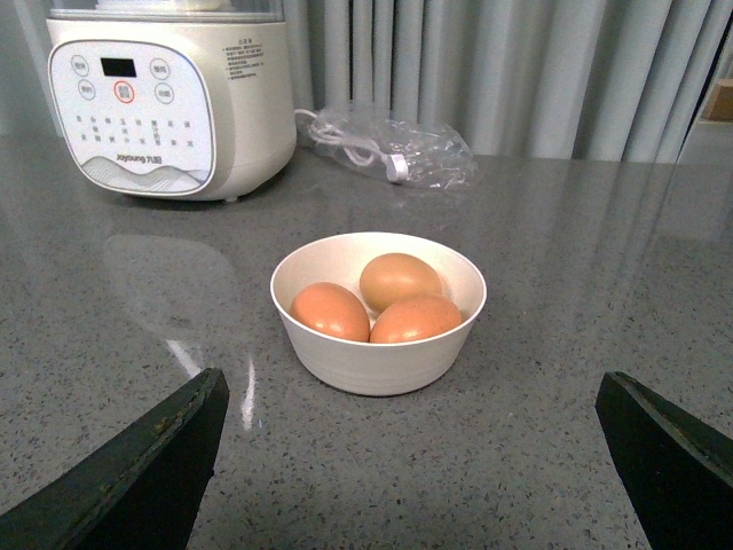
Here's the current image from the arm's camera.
Prompt: Find the blender. Give the pixel, then the depth in cm.
Response: [173, 103], 38.5 cm

Prompt: Give me the depth of point [109, 221]. I need it in cm. Just the number.
Response: 42.8

Prompt: Locate the round white bowl with one point.
Response: [378, 356]

